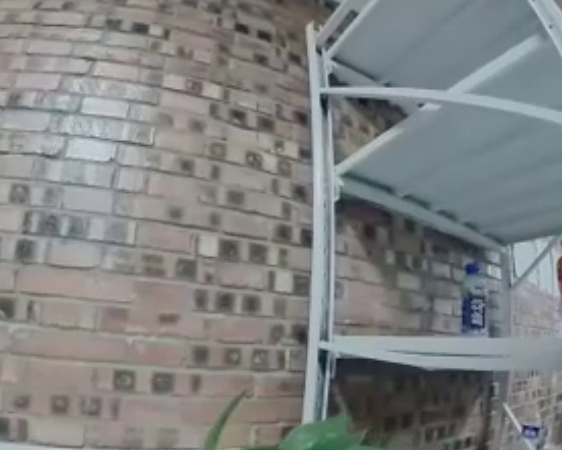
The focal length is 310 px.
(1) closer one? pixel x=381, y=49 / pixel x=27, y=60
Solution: pixel x=27, y=60
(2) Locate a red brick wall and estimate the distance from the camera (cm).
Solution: x=9, y=200, 49.2 cm
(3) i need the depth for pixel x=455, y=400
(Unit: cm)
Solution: 91.7 cm
